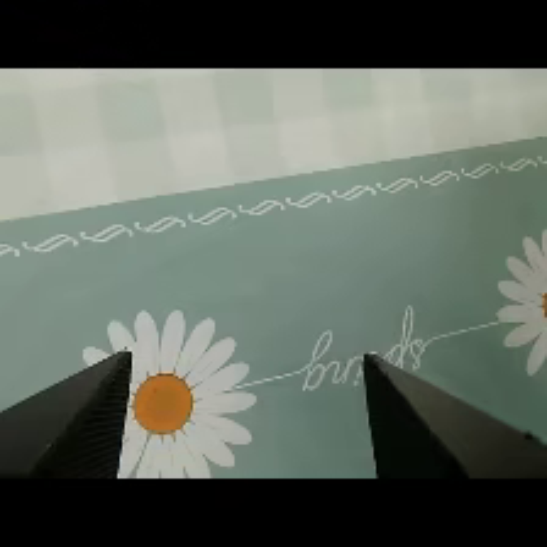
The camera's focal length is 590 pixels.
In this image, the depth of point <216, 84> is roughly 39.8 centimetres.
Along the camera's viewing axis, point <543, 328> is 45.1 centimetres out.
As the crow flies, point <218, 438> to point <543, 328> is 26.3 centimetres.
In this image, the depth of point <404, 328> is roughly 42.1 centimetres.
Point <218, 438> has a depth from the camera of 38.3 centimetres.
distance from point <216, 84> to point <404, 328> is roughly 21.6 centimetres
